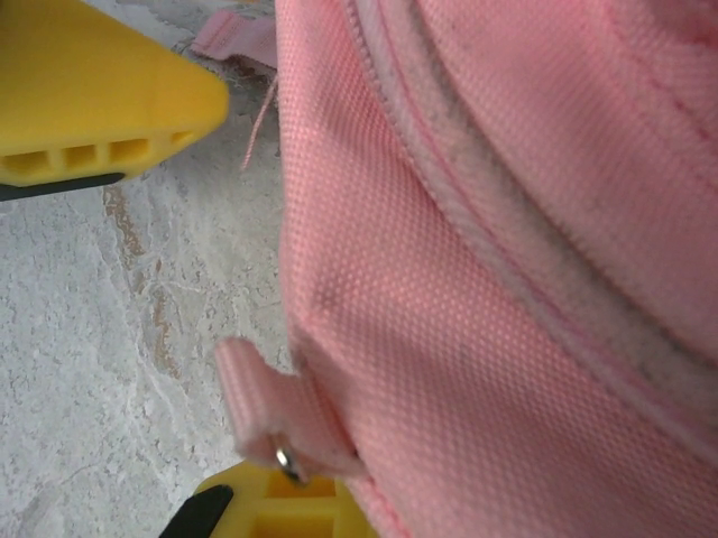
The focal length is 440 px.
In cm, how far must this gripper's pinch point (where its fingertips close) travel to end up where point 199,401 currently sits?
7.3

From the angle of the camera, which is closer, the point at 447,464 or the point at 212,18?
the point at 447,464

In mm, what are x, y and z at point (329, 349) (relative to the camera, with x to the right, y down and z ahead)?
(-4, 11, 59)

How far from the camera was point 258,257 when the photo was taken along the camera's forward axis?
15.5 centimetres

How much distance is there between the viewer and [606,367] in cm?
7.2

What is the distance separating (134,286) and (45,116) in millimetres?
78

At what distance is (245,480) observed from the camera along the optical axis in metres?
0.066

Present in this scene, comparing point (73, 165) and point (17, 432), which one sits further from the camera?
point (17, 432)

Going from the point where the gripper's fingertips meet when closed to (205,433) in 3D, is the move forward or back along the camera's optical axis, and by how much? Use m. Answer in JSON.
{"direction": "forward", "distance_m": 0.044}

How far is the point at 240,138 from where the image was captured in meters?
0.179

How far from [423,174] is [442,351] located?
1.20 inches

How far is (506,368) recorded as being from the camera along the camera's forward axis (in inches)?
2.67

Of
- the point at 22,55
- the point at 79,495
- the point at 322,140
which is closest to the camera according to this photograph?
the point at 322,140

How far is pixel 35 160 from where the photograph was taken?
109mm

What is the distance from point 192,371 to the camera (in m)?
0.147

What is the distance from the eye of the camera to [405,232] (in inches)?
2.71

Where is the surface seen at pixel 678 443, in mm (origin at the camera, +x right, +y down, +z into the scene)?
(51, 28, 69)

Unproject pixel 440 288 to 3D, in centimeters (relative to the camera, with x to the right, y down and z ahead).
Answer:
(1.2, 0.3, 6.8)

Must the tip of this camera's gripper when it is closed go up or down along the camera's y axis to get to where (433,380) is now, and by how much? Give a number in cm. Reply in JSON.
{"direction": "up", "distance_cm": 2.0}

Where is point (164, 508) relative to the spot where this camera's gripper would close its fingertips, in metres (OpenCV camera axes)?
(-0.061, 0.038, 0.039)

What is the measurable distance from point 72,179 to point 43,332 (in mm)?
87

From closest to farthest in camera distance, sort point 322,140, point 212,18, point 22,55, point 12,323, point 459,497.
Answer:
point 459,497 → point 322,140 → point 22,55 → point 12,323 → point 212,18

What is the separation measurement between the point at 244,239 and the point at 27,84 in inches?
2.96

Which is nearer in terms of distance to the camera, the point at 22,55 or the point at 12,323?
the point at 22,55

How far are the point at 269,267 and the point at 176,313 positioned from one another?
39 millimetres

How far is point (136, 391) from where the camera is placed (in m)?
0.150
